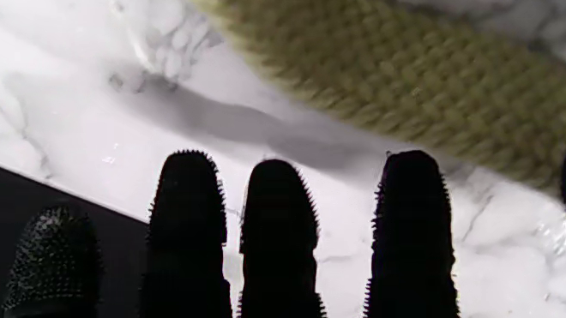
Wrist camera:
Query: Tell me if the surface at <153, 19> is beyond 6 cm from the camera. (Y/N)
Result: Y
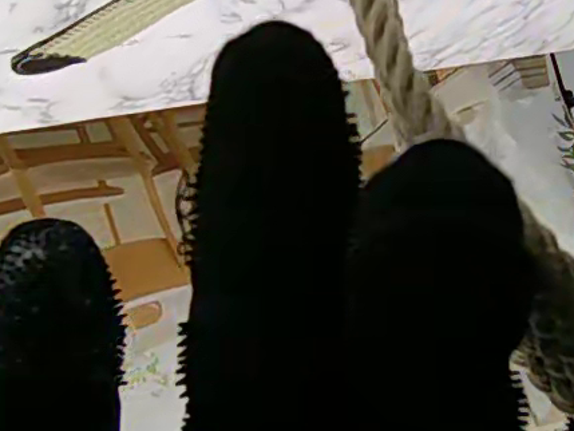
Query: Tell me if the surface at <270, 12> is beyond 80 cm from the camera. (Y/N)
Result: N
